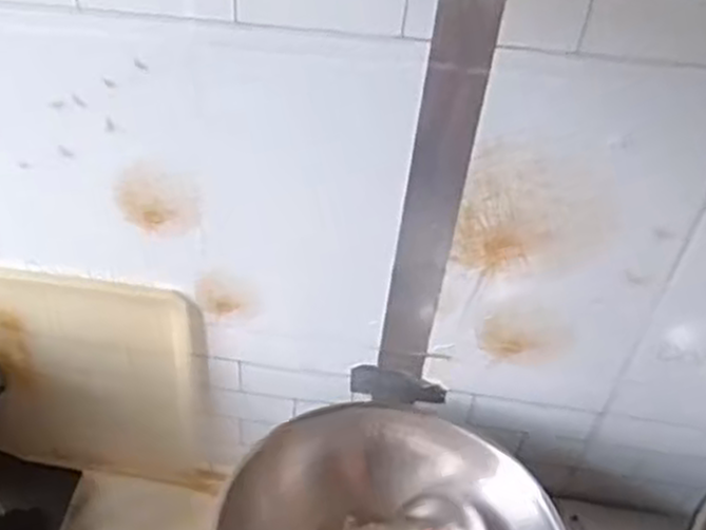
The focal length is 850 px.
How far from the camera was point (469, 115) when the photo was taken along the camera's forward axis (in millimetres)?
635

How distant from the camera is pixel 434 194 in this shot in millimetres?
681

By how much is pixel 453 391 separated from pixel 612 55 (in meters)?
0.35

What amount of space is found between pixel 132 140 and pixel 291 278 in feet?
0.61

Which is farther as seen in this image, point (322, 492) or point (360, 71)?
point (322, 492)

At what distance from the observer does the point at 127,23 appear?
0.61 metres

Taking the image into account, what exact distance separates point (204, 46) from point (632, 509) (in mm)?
614

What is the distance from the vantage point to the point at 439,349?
78.3 cm

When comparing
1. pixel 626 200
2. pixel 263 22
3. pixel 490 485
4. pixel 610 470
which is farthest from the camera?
pixel 610 470

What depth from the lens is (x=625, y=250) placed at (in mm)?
696

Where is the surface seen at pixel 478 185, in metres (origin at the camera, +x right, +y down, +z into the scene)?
(0.094, -0.060, 0.673)

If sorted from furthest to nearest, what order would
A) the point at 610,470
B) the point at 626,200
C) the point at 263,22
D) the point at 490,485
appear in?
the point at 610,470
the point at 490,485
the point at 626,200
the point at 263,22

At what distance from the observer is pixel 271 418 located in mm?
862

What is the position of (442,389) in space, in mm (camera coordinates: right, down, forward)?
(84, 119, 815)

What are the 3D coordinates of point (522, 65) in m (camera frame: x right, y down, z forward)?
(0.112, -0.133, 0.605)

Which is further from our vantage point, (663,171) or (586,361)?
(586,361)

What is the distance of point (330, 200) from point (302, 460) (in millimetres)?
216

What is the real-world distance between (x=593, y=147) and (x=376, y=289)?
21.4 cm

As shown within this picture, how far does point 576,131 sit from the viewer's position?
633 millimetres

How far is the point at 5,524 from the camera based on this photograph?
950 millimetres

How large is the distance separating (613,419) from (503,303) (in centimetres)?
18.4

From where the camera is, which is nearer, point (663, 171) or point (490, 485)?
point (663, 171)

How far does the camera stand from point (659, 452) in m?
0.84
